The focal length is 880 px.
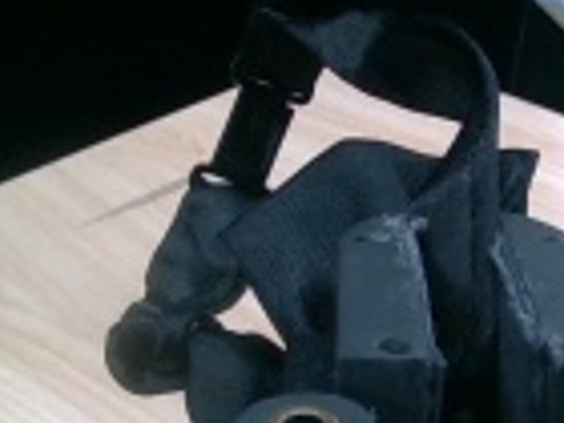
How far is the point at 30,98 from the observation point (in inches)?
48.06

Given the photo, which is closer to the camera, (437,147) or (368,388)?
(368,388)

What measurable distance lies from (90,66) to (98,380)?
3.143 feet

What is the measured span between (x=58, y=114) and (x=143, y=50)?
16.4 centimetres

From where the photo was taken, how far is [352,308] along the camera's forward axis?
0.274 feet

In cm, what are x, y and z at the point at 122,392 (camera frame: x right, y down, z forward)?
(-6.5, 7.5, 36.9)

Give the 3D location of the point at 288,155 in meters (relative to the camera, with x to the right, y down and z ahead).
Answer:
(0.005, -0.034, 0.533)

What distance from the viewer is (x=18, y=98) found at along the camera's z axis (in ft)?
3.959

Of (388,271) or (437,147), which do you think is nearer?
(388,271)

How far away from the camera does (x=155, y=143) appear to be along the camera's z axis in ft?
1.824

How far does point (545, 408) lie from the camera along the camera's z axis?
0.074 metres

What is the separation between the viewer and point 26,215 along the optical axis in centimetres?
49.3

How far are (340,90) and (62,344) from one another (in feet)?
0.934

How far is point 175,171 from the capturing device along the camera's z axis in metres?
0.523

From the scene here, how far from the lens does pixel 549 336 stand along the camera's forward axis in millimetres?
77

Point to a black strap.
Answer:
(416, 167)

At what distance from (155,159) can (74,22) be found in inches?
29.59
